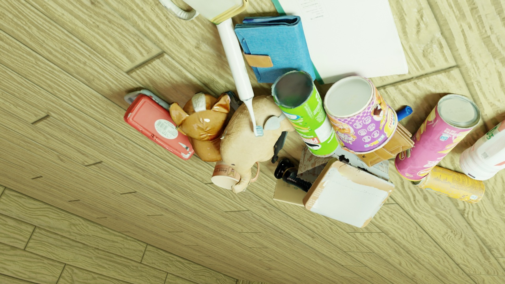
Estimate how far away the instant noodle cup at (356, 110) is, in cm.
61.1
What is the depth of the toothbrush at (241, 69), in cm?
61.3
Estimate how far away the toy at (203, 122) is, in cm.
76.4
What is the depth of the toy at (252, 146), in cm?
73.5
